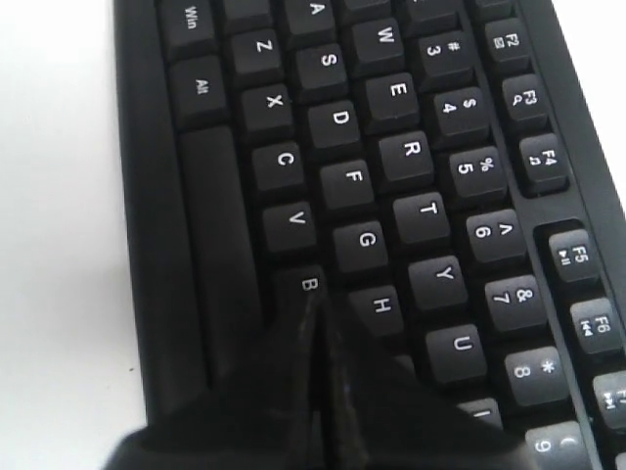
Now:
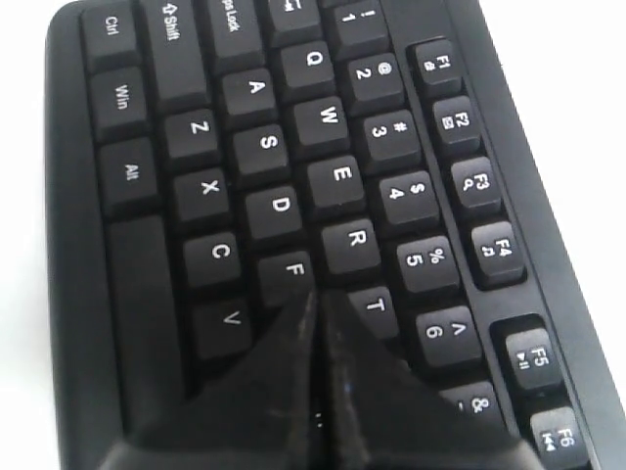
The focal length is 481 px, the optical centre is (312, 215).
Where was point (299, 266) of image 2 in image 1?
[359, 173]
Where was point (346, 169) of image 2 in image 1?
[402, 86]
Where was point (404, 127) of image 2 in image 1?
[457, 48]
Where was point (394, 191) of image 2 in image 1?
[448, 106]
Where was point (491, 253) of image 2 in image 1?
[537, 162]
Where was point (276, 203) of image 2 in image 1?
[336, 116]
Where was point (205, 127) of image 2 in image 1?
[269, 46]
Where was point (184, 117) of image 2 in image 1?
[249, 36]
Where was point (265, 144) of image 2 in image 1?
[326, 62]
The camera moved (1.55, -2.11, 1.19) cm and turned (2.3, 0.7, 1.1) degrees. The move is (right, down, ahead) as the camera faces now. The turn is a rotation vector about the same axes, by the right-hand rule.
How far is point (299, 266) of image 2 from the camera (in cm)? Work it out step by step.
Match in image 1: (359, 173)
Lens distortion: small
Corrected for the turn = (359, 173) rotated by (-2.3, -0.7, -1.1) degrees = (352, 192)
Parallax in y = 192 − 266 = -74 px
Pixels from centre = 192 − 215 = -23 px
Depth = (focal length × move down − pixels from centre × move ahead) / parallax = (481 × (-2.11) − (-23) × 1.19) / (-74) = (-1014.91 − (-27.37)) / (-74) = -987.54 / (-74) = 13.3 cm
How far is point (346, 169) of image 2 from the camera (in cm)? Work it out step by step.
Match in image 1: (402, 86)
Lens distortion: small
Corrected for the turn = (402, 86) rotated by (-2.3, -0.7, -1.1) degrees = (393, 105)
Parallax in y = 105 − 169 = -64 px
Pixels from centre = 105 − 215 = -110 px
Depth = (focal length × move down − pixels from centre × move ahead) / parallax = (481 × (-2.11) − (-110) × 1.19) / (-64) = (-1014.91 − (-130.9)) / (-64) = -884.01 / (-64) = 13.8 cm
